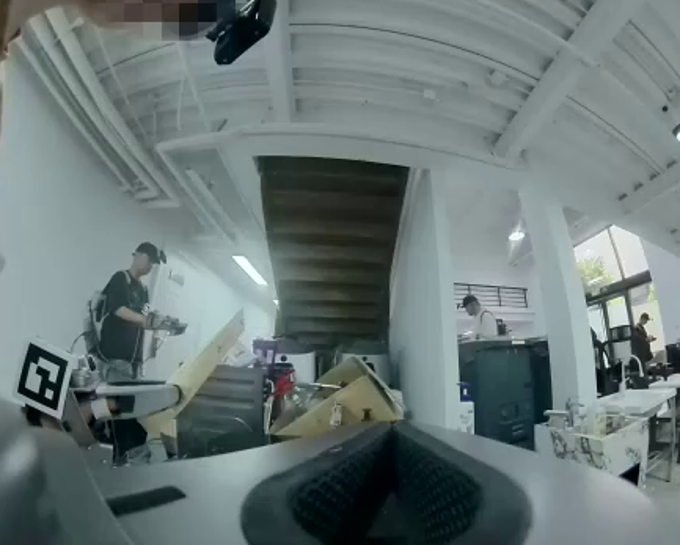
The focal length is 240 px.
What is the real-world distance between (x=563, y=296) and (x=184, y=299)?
407.2 centimetres

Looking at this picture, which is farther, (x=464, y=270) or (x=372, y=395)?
(x=464, y=270)

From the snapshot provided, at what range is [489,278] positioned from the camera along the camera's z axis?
6983 millimetres

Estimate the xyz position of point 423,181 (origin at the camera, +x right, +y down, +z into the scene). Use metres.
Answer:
(0.691, -0.812, 1.947)

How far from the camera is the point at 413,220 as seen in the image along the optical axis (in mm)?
2160

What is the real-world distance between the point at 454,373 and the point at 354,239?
1.605m

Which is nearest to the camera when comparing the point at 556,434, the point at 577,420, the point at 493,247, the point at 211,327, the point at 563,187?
the point at 556,434

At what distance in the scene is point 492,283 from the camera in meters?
6.965

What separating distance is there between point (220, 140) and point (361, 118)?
1046mm

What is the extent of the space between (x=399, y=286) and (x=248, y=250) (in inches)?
83.94

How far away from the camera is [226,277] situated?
13.395 ft

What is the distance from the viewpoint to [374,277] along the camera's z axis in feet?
8.751

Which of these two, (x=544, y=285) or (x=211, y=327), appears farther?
(x=211, y=327)

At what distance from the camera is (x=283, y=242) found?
2.528 metres

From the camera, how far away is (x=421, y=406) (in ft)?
5.028

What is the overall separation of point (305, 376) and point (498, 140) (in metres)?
2.560

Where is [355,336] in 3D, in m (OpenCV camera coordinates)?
(0.192, 0.850, 3.082)

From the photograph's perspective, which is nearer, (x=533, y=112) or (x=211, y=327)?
(x=533, y=112)

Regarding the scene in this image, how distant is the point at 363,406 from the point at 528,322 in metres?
8.177

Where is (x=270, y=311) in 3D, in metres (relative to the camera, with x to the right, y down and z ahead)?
(-1.340, 0.731, 4.599)

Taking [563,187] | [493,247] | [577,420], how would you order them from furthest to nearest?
1. [493,247]
2. [563,187]
3. [577,420]

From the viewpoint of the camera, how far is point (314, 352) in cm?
210.7

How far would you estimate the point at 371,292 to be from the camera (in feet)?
9.235
